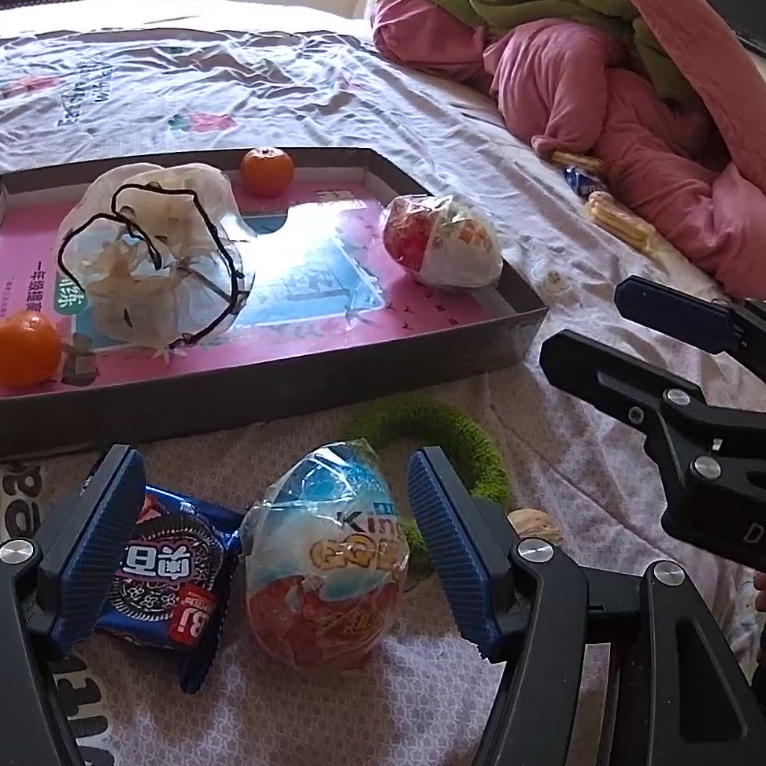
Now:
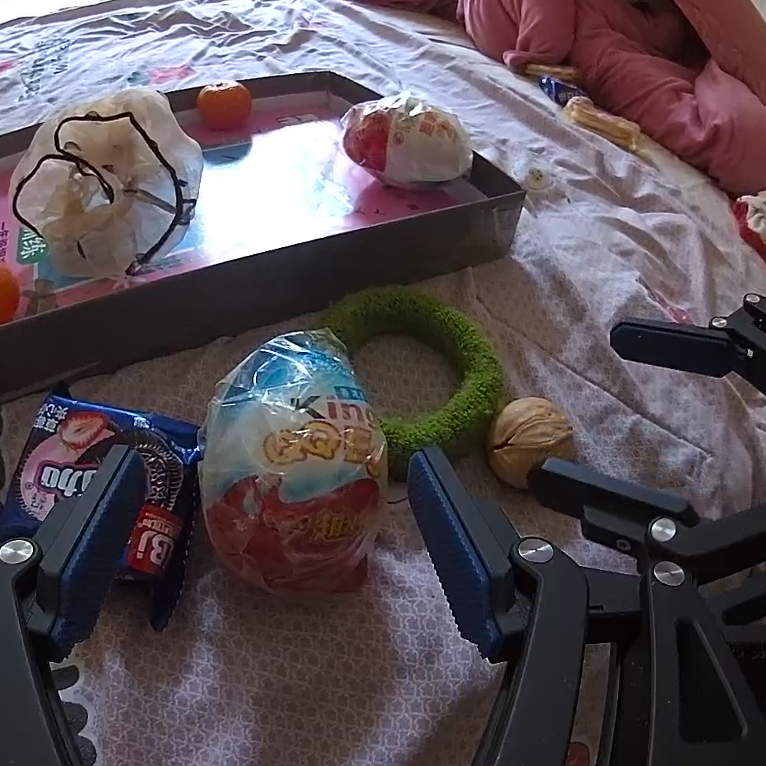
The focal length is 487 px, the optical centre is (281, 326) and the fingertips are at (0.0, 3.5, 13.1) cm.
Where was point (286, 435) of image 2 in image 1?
[331, 545]
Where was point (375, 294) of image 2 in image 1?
[403, 401]
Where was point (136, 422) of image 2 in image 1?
[182, 507]
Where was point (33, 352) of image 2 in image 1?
[78, 419]
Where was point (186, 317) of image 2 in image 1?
[226, 403]
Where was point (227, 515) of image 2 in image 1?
[269, 605]
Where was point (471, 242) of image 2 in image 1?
[492, 352]
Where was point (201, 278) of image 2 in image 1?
[247, 371]
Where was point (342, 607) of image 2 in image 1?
[348, 682]
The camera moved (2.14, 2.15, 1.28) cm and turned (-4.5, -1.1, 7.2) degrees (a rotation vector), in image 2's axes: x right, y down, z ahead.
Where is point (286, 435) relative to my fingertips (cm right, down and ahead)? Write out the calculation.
Same point in image 1: (331, 545)
Lens distortion: significant, but it mostly cancels in the depth
Without the rotation = (331, 545) rotated by (4.5, 1.1, -7.2) degrees = (363, 493)
Disparity in x = 363 - 286 = 77 px
Pixels from centre = 363 - 281 = 82 px
Depth = (focal length · move right - pixels from centre · move ahead) / disparity = (487 · 2.14 - 82 · 1.28) / 77 = (1042.18 - 104.96) / 77 = 937.22 / 77 = 12.2 cm
Right of the camera = (x - centre x) · depth / focal length = (286 - 281) · 12.2 / 487 = 0.1 cm
Down from the camera = (y - centre y) · depth / focal length = (435 - 326) · 12.2 / 487 = 2.7 cm
Offset = (right, down, depth) - fingertips = (0.1, 2.7, 12.2) - (0.0, 3.5, 13.1) = (0.1, -0.8, -0.9) cm
Would closing now pinch that exact spot? yes
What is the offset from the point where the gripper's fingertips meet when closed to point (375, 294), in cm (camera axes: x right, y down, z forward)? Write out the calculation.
Same point in image 1: (403, 401)
Lens distortion: small
Without the rotation = (403, 401) rotated by (4.5, 1.1, -7.2) degrees = (418, 346)
Disparity in y = 346 - 294 = 52 px
Pixels from centre = 346 - 326 = 20 px
Depth = (focal length · move down - pixels from centre · move ahead) / disparity = (487 · 2.15 - 20 · 1.28) / 52 = (1047.05 - 25.6) / 52 = 1021.45 / 52 = 19.6 cm
Right of the camera = (x - centre x) · depth / focal length = (375 - 281) · 19.6 / 487 = 3.8 cm
Down from the camera = (y - centre y) · depth / focal length = (294 - 326) · 19.6 / 487 = -1.3 cm
Offset = (right, down, depth) - fingertips = (3.8, -1.3, 19.6) - (0.0, 3.5, 13.1) = (3.8, -4.8, 6.5) cm
Would closing now pinch that exact spot? no
